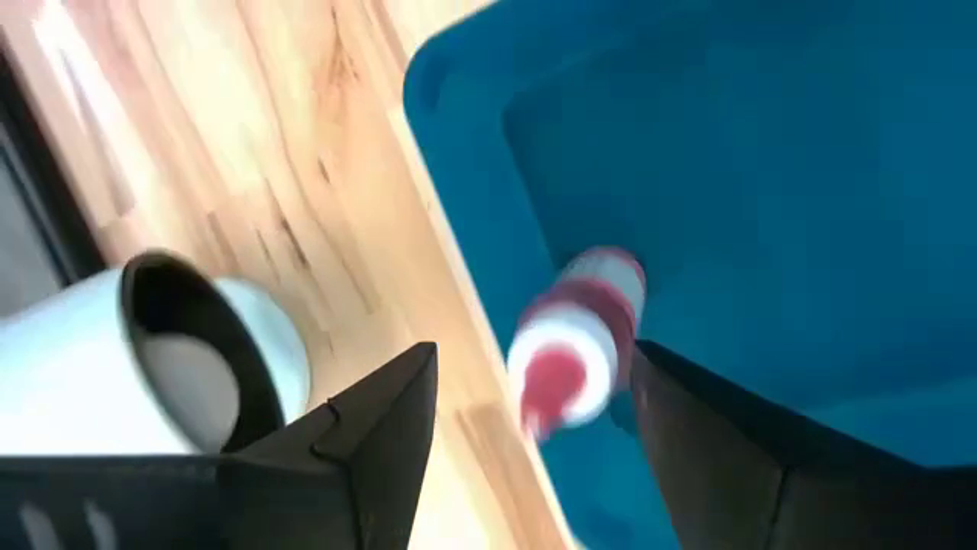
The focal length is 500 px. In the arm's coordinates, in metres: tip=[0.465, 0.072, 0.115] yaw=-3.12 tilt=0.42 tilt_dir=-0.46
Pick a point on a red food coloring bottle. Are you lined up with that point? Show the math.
Red food coloring bottle: at (573, 339)
Going straight down, the gripper lands at: (554, 348)
Gap right in the picture ≈ 0.004 m
Gap up in the picture ≈ 0.002 m
Picture right, in the arm's axes = (cos(yaw), sin(yaw)) = (cos(-3.12), sin(-3.12)) = (-1.000, -0.022)
Picture up, in the arm's axes = (-sin(yaw), cos(yaw)) = (0.022, -1.000)
Move = gap right × picture right + gap up × picture up = 0.004 × (-1.000, -0.022) + 0.002 × (0.022, -1.000) = (-0.004, -0.002) m
Target = tip + move = (0.465, 0.072) + (-0.004, -0.002) = (0.461, 0.070) m
Length of the move = √((-0.004)² + (-0.002)²) = 0.004 m
Lined up (within 0.02 m)? 0.004 < 0.02, so yes
